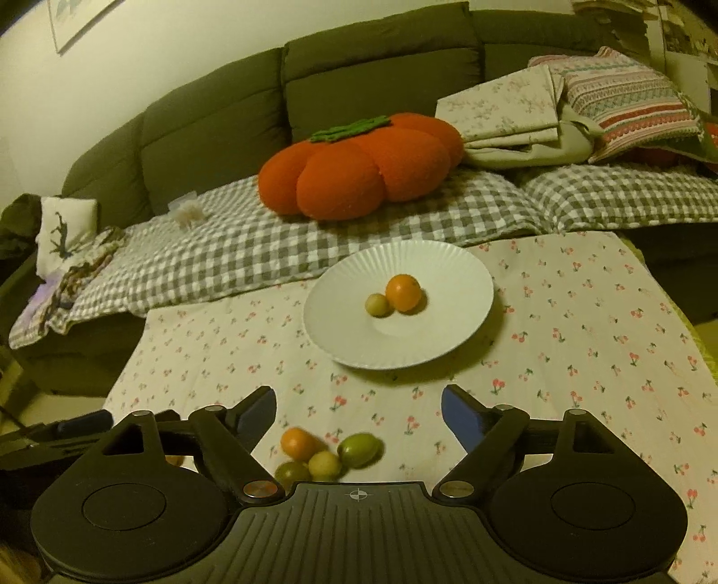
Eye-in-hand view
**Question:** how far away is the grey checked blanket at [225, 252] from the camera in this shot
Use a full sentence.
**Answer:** In this image, the depth of the grey checked blanket at [225, 252] is roughly 520 mm.

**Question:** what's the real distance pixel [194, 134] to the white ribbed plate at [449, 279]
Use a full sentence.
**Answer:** The 3D distance between pixel [194, 134] and the white ribbed plate at [449, 279] comes to 966 mm.

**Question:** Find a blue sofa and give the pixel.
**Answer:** This image doesn't seem to have a blue sofa in it.

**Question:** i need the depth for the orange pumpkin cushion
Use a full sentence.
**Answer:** The image puts the orange pumpkin cushion at a depth of 430 mm.

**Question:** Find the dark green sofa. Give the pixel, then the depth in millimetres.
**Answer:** [359, 68], 757 mm

